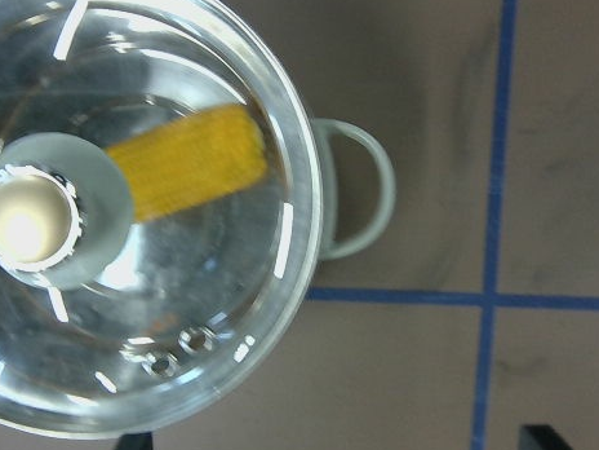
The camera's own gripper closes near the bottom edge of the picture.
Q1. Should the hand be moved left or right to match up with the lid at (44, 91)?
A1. left

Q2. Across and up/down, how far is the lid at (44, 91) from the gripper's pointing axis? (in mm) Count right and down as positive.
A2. (-146, -113)

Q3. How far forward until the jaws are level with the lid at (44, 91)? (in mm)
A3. 180

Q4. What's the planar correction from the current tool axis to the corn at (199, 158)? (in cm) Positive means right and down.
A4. (-6, -8)

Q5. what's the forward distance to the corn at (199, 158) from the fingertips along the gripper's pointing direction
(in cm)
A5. 17

